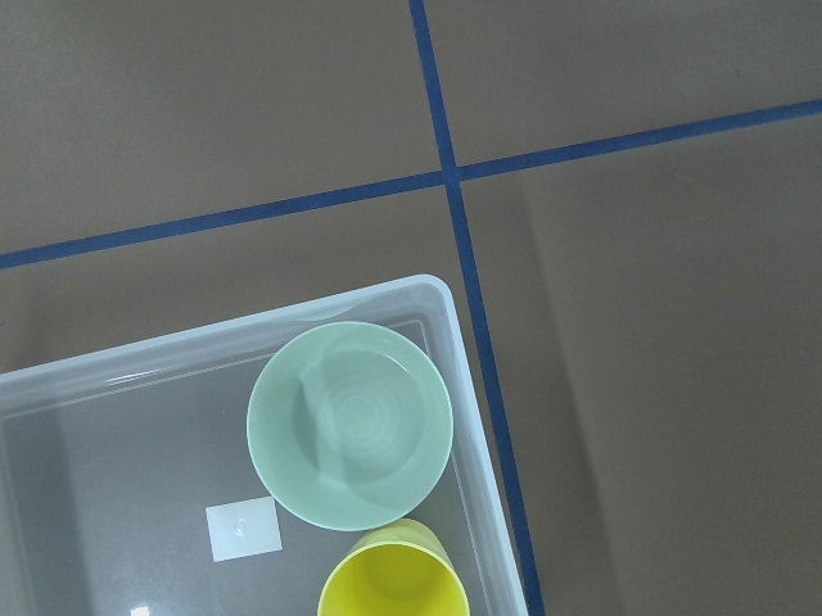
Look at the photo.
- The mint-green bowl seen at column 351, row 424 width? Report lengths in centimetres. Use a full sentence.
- The true width of the mint-green bowl seen at column 351, row 424 is 12.2cm.
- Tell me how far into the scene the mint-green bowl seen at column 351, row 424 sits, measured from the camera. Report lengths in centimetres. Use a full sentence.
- The depth of the mint-green bowl seen at column 351, row 424 is 38.6cm.
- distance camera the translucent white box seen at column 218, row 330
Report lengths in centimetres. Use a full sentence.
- Looking through the camera, the translucent white box seen at column 218, row 330 is about 29.9cm away.
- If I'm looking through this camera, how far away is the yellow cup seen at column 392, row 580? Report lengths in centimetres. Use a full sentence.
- From the viewpoint of this photo, the yellow cup seen at column 392, row 580 is 37.8cm away.
